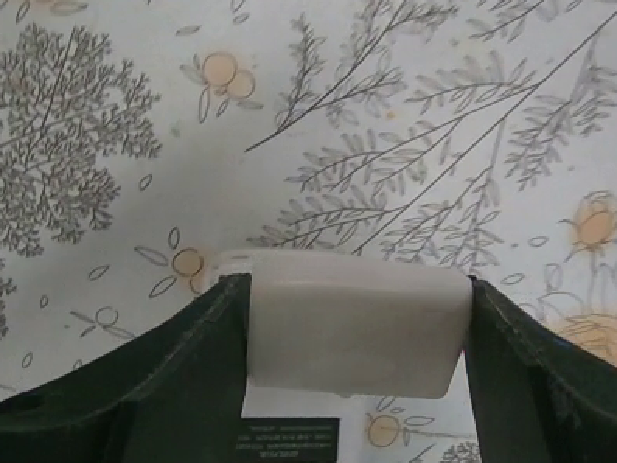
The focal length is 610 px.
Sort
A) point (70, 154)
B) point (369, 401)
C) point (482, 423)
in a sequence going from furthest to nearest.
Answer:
point (369, 401), point (70, 154), point (482, 423)

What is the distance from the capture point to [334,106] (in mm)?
187

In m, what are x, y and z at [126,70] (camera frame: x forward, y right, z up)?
(0.182, -0.053, 0.047)

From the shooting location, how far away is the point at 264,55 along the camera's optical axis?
182 millimetres

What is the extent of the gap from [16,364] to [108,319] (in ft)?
0.108

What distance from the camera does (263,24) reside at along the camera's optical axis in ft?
0.590

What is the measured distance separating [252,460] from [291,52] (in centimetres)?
12.8

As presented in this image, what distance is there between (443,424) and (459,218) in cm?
7.7

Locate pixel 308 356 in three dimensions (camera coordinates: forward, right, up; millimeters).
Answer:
(144, 0, -29)

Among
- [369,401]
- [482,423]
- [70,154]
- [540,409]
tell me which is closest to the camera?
[540,409]

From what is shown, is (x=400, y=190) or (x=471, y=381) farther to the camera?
(x=400, y=190)

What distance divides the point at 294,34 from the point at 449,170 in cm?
6.4

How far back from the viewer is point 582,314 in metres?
0.209

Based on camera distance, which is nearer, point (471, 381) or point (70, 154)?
point (471, 381)

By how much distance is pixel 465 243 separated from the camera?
200 millimetres

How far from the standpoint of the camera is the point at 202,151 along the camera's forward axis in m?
0.189

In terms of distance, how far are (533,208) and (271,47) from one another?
100mm

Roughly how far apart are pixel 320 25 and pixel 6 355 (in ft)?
0.470

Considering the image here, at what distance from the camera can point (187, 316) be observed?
115 mm

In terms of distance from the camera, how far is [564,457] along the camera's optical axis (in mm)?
73

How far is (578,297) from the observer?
0.207 metres

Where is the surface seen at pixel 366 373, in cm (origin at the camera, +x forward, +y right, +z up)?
(14.6, 1.4, -3.4)

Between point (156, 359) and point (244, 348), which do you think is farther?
point (244, 348)
